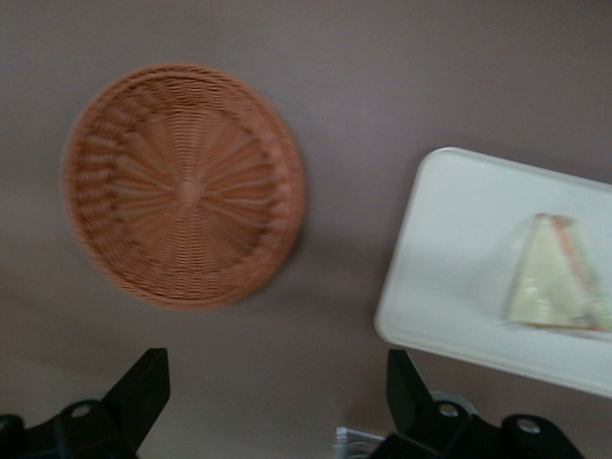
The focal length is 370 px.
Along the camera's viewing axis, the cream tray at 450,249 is 47.7 cm out.
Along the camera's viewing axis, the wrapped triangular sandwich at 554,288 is 47.4 cm out.
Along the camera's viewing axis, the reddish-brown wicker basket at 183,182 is 48.1 cm out.
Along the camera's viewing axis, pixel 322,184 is 47.6 cm out.
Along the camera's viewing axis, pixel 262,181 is 47.2 cm out.
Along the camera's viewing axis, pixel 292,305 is 50.9 cm out.
